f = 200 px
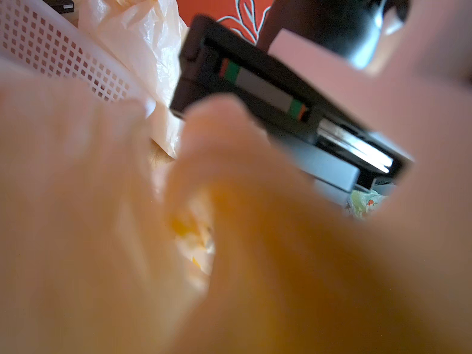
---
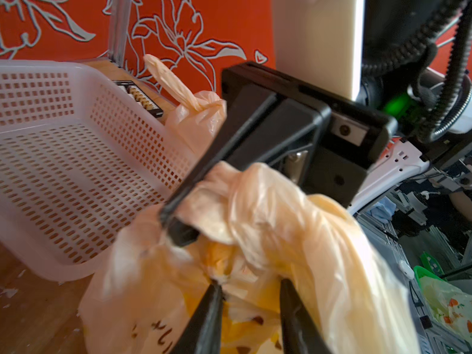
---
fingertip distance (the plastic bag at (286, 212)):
44 millimeters.
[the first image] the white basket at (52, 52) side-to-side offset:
303 millimeters left.
